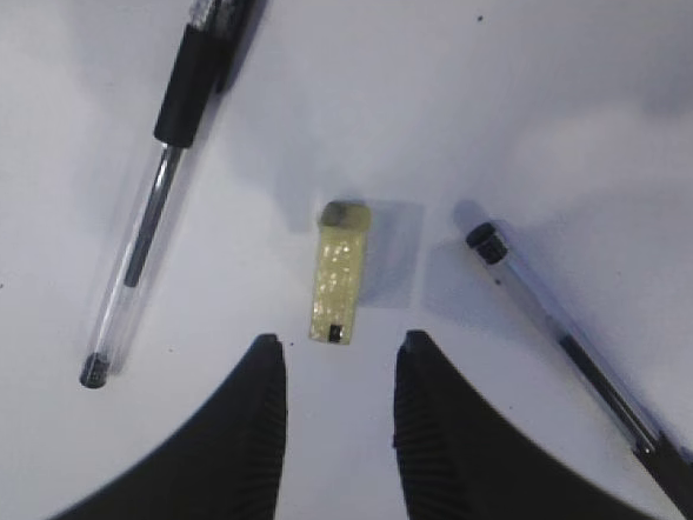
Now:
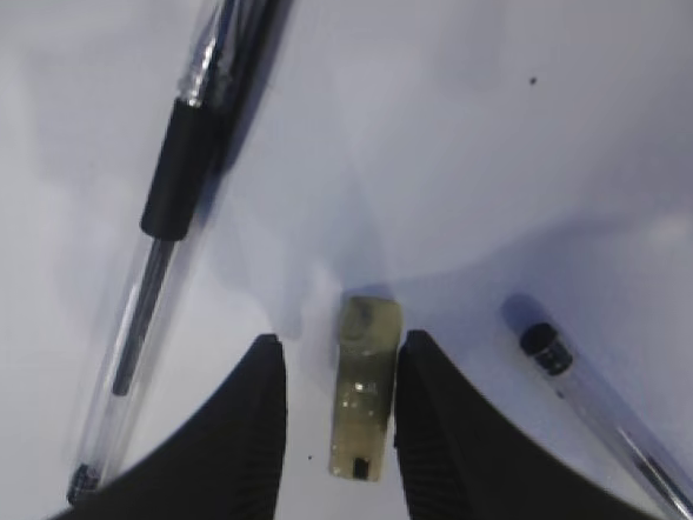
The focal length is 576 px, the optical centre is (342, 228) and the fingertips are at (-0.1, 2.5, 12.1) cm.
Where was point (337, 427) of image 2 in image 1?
[316, 298]
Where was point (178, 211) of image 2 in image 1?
[186, 123]
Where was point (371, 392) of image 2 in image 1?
[345, 269]
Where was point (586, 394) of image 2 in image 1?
[518, 281]
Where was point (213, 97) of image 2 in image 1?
[218, 23]
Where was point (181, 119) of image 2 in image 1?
[191, 42]
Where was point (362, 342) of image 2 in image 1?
[337, 228]
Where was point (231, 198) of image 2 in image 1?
[231, 113]
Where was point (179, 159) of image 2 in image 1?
[189, 75]
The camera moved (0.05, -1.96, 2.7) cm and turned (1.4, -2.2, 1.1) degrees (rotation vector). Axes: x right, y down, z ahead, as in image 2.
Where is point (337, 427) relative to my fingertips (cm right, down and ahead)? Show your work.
Match in image 1: (316, 298)
Lens distortion: small
With the camera's turn undone = (316, 298) rotated by (-1.4, 2.2, -1.1) degrees = (340, 313)
Parallax in y = 313 - 427 = -114 px
Pixels from centre = 313 - 228 = 85 px
Depth = (focal length * move down - pixels from centre * move ahead) / parallax = (576 * (-1.96) - 85 * 2.7) / (-114) = (-1128.96 - 229.5) / (-114) = -1358.46 / (-114) = 11.9 cm
Right of the camera = (x - centre x) * depth / focal length = (337 - 342) * 11.9 / 576 = -0.1 cm
Down from the camera = (y - centre y) * depth / focal length = (427 - 228) * 11.9 / 576 = 4.1 cm
From the fingertips = (right, down, depth) - fingertips = (-0.1, 4.1, 11.9) - (-0.1, 2.5, 12.1) = (0.0, 1.6, -0.2) cm
Would closing now pinch that exact spot? maybe
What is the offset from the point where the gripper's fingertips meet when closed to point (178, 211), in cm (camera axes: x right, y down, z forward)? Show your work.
Match in image 1: (186, 123)
Lens distortion: small
With the camera's turn undone = (186, 123) rotated by (-1.4, 2.2, -1.1) degrees = (208, 141)
Parallax in y = 141 - 211 = -70 px
Pixels from centre = 141 - 228 = -87 px
Depth = (focal length * move down - pixels from centre * move ahead) / parallax = (576 * (-1.96) - (-87) * 2.7) / (-70) = (-1128.96 - (-234.9)) / (-70) = -894.06 / (-70) = 12.8 cm
Right of the camera = (x - centre x) * depth / focal length = (178 - 342) * 12.8 / 576 = -3.6 cm
Down from the camera = (y - centre y) * depth / focal length = (211 - 228) * 12.8 / 576 = -0.4 cm
From the fingertips = (right, down, depth) - fingertips = (-3.6, -0.4, 12.8) - (-0.1, 2.5, 12.1) = (-3.5, -2.9, 0.7) cm
Would closing now pinch that exact spot? no
